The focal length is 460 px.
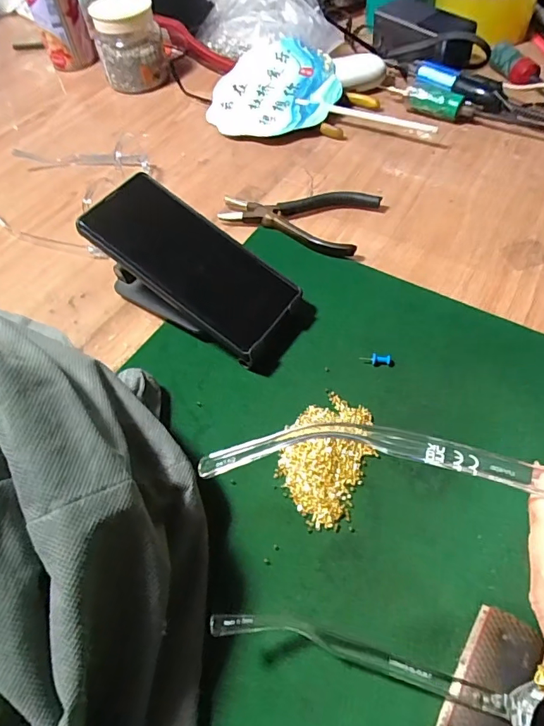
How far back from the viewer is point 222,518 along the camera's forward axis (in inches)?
11.25

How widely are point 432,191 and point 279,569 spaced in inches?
14.54

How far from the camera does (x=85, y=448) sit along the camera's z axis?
0.206 metres

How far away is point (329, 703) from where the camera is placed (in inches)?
9.17

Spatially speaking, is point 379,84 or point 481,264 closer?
point 481,264

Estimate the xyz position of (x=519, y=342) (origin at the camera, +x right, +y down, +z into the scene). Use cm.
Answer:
(18.4, -1.5, 34.3)

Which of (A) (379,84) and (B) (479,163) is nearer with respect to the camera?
(B) (479,163)

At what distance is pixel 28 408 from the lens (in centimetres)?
19.9

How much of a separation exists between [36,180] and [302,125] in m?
0.299

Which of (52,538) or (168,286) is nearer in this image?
(52,538)

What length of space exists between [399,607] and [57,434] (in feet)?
0.656

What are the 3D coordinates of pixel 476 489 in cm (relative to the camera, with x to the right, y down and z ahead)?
(12.6, 7.8, 28.4)

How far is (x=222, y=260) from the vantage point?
35.7 cm

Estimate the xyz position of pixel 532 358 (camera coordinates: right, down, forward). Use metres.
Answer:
(0.189, -0.003, 0.334)

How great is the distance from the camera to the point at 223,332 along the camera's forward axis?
13.06 inches

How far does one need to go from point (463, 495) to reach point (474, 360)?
0.102 m

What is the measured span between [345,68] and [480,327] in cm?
37.1

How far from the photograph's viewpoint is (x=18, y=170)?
517mm

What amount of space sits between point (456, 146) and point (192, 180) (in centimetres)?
27.8

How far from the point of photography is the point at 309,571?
267 mm

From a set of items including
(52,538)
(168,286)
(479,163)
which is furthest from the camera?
(479,163)

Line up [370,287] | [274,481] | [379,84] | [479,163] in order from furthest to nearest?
[379,84]
[479,163]
[370,287]
[274,481]

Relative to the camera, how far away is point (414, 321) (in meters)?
0.360
